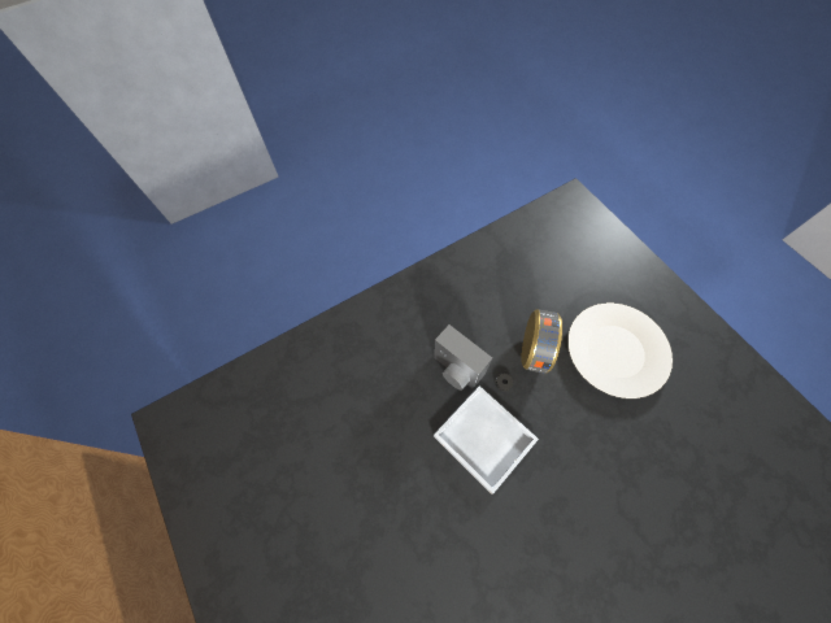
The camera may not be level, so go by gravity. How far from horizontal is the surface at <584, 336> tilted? 22°
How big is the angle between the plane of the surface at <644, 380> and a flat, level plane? 21°
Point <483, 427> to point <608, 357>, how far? 21.2cm
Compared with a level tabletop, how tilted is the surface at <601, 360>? 1°
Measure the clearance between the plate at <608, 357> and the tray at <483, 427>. 11.0cm
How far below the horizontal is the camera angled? 64°
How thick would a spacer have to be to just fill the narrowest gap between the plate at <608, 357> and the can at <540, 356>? 2.7cm
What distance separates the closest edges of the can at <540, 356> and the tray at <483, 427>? 6.0cm
